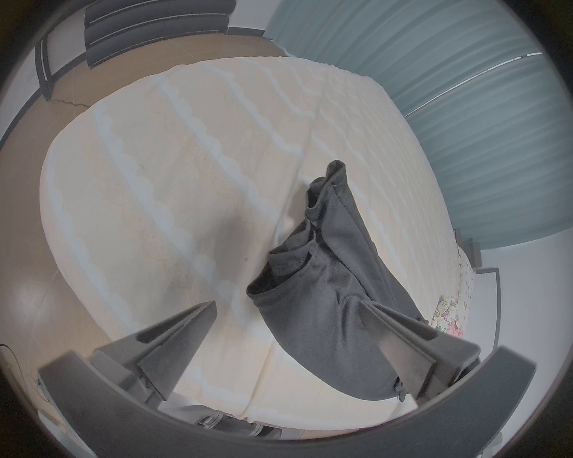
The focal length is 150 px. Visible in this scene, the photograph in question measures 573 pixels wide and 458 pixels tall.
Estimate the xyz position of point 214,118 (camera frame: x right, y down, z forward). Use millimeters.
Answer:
(-78, -121, 138)

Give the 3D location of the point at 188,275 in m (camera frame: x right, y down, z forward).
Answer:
(-0.077, 0.037, 0.107)

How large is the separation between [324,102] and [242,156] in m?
0.242

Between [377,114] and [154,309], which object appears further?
[377,114]

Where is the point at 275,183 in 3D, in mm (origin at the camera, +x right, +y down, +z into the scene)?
(-11, -49, 162)

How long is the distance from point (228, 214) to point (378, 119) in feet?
1.882

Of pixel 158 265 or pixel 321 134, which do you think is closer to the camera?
pixel 158 265

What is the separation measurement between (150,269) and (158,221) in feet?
0.126

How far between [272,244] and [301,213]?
0.048m

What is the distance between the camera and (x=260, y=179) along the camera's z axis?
0.154 metres

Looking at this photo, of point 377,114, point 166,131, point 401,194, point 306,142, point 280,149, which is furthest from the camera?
point 377,114

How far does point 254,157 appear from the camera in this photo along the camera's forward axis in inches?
6.12

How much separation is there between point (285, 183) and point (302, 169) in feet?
0.118

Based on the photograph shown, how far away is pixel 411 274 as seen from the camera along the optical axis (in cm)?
29.4

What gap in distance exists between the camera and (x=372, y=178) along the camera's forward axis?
10.60 inches

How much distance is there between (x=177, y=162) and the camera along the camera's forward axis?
0.377ft

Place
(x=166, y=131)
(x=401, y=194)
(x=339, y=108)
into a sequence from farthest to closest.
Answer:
(x=401, y=194) → (x=339, y=108) → (x=166, y=131)

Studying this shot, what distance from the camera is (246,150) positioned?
0.500ft

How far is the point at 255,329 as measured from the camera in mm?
122

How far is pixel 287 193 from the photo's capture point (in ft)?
0.547

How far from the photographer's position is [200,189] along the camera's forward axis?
124 millimetres

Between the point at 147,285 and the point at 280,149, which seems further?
the point at 280,149
